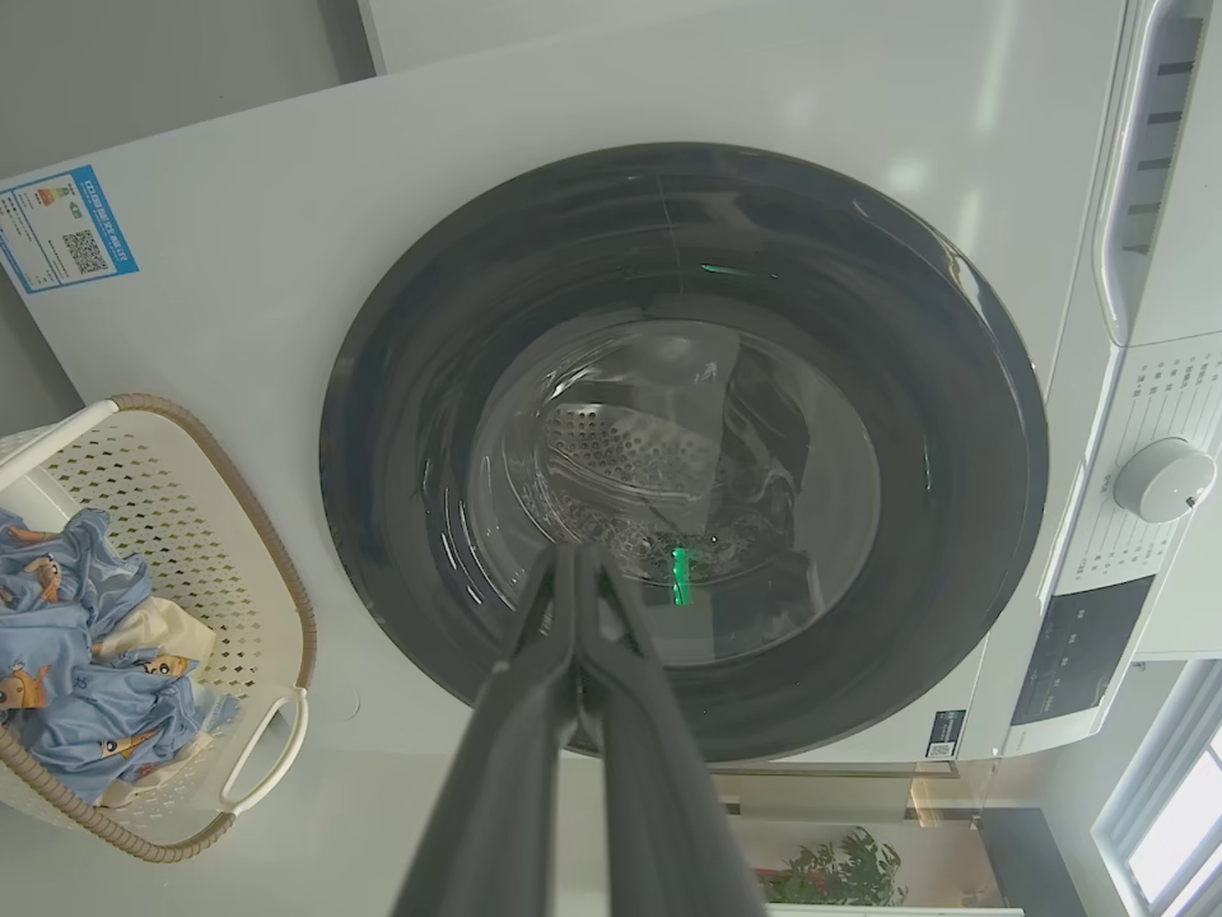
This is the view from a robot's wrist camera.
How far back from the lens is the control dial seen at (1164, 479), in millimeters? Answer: About 370 mm.
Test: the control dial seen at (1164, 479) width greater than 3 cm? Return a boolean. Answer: True
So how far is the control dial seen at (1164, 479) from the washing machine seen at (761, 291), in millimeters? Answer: About 275 mm.
